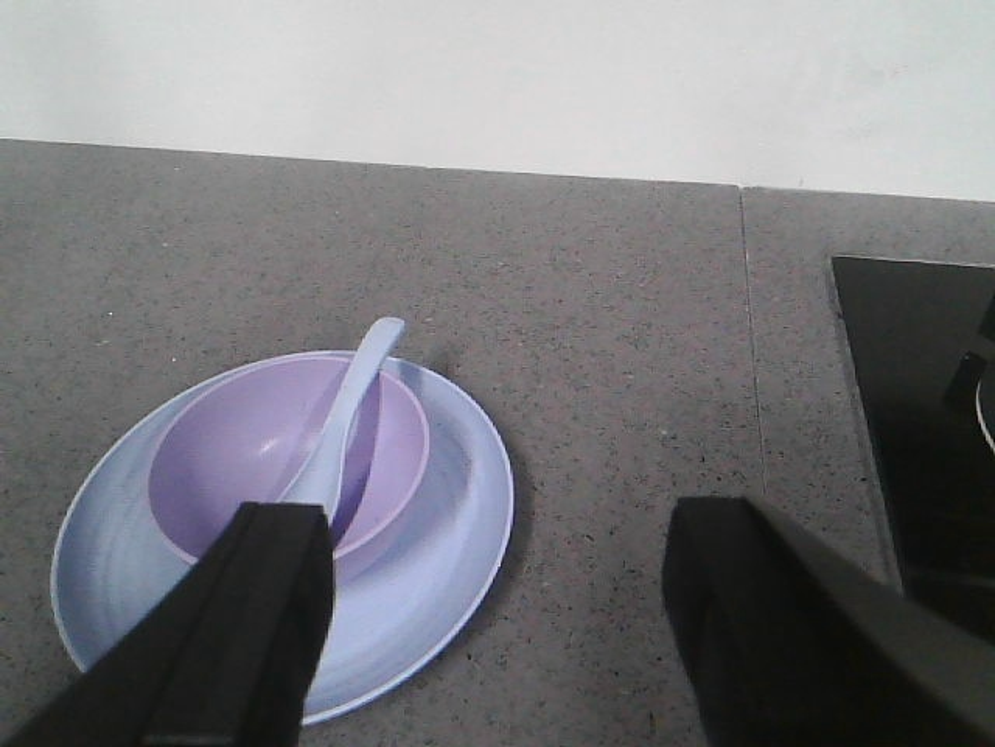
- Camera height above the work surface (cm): 34.2
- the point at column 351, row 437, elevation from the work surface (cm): 3.7
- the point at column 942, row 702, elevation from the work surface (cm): 27.5
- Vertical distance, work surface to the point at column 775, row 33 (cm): 12.8
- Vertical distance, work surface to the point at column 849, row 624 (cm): 26.8
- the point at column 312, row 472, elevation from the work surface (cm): 3.1
